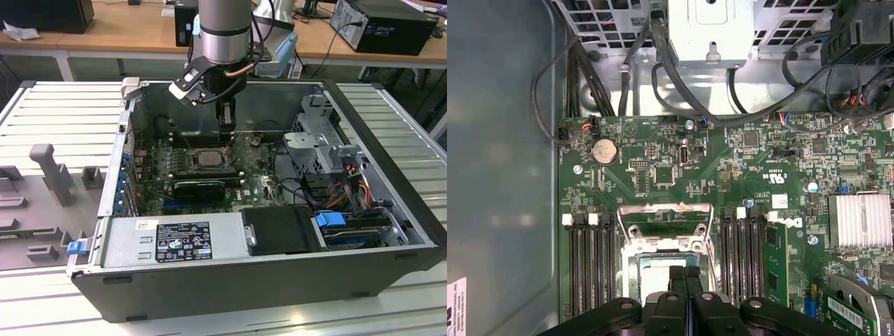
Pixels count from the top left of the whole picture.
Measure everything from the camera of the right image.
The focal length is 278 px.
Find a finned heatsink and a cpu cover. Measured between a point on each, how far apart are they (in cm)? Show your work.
Finned heatsink: pixel (859, 221), depth ≈ 21.9 cm
Cpu cover: pixel (667, 207), depth ≈ 22.8 cm
Difference in the image plane ≈ 15.3 cm
Depth difference = 22.8 − 21.9 = 0.9 cm
Distance = √(difference in the image plane² + depth difference²) = √(15.3² + 0.9²) = 15.3 cm
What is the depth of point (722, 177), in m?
0.23
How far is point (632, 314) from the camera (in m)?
0.10
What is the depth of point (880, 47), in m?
0.17
